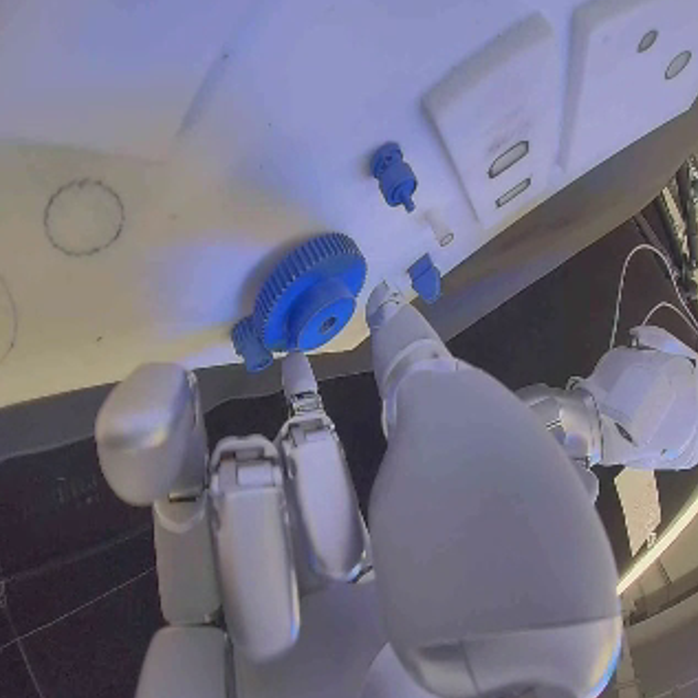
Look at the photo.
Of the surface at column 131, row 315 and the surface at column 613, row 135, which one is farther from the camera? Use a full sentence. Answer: Of the surface at column 613, row 135 and the surface at column 131, row 315, the one sitting further away is the surface at column 613, row 135.
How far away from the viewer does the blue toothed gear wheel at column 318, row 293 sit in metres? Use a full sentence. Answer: The blue toothed gear wheel at column 318, row 293 appears at a camera distance of 0.140 m.
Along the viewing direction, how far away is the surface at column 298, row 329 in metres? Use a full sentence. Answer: The surface at column 298, row 329 appears at a camera distance of 0.143 m.
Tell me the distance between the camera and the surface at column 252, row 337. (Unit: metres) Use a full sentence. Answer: The distance from the camera to the surface at column 252, row 337 is 0.158 m.
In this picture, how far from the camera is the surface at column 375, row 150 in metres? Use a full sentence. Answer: From where the picture was taken, the surface at column 375, row 150 is about 0.106 m away.
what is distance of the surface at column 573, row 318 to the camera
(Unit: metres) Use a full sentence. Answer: Measured from the camera, the surface at column 573, row 318 is 0.648 m away.
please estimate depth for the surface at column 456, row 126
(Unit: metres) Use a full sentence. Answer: In camera coordinates, the surface at column 456, row 126 has a depth of 0.098 m.
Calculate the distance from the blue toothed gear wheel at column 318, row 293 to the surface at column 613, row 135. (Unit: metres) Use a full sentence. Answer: The real-world distance between the blue toothed gear wheel at column 318, row 293 and the surface at column 613, row 135 is approximately 0.212 m.
